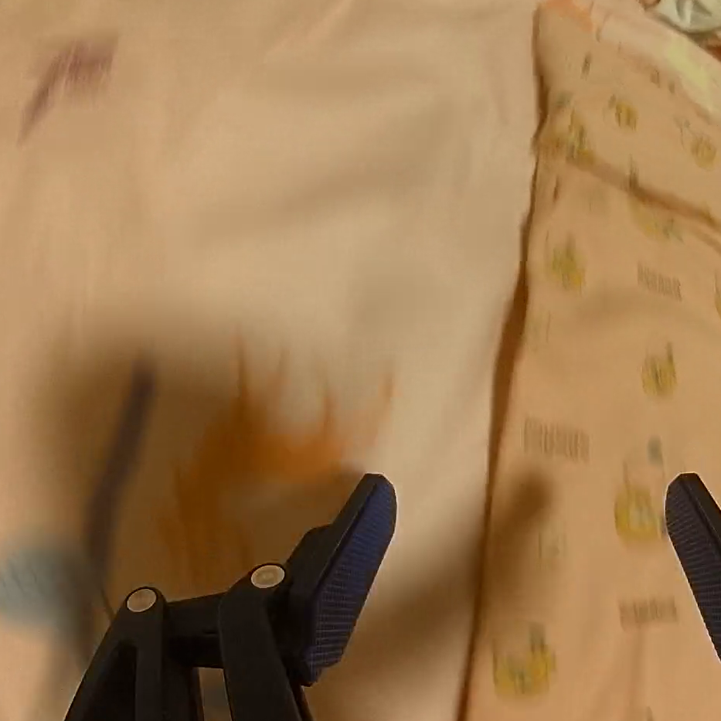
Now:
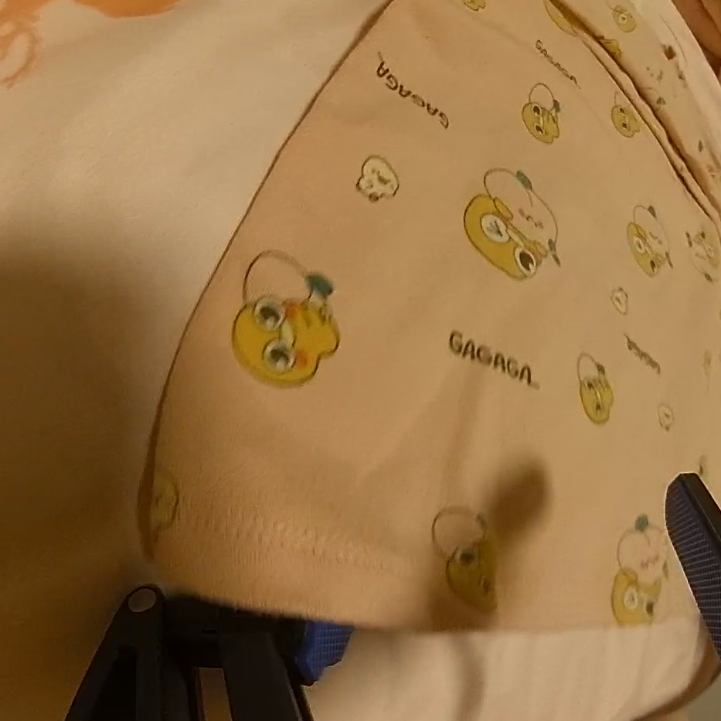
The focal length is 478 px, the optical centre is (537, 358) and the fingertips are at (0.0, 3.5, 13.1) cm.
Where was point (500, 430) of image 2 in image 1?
[658, 658]
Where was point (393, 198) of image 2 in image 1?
[564, 550]
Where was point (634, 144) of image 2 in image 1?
out of view
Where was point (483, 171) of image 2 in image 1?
[621, 467]
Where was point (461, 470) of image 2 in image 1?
[635, 696]
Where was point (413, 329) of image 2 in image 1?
[596, 624]
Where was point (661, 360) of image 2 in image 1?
out of view
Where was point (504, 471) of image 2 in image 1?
[662, 683]
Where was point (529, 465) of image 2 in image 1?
[679, 670]
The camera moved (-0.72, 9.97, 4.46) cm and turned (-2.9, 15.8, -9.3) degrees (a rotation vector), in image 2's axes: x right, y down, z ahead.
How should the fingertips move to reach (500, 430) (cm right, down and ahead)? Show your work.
Match in image 1: (658, 658)
Lens distortion: too large to triangulate
Estimated depth: about 13.5 cm
Right of the camera = (x - centre x) * depth / focal length = (500 - 537) * 13.5 / 478 = -1.0 cm
Down from the camera = (y - centre y) * depth / focal length = (430 - 358) * 13.5 / 478 = 2.0 cm
Offset = (right, down, depth) - fingertips = (-1.0, 2.0, 13.5) - (0.0, 3.5, 13.1) = (-1.0, -1.5, 0.4) cm
Between the fingers? maybe
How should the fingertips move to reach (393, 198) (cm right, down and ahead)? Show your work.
Match in image 1: (564, 550)
Lens distortion: too large to triangulate
Estimated depth: about 11.6 cm
Right of the camera: about -3.7 cm
Down from the camera: about -4.2 cm
Offset = (right, down, depth) - fingertips = (-3.7, -4.2, 11.6) - (0.0, 3.5, 13.1) = (-3.7, -7.7, -1.5) cm
Between the fingers? no
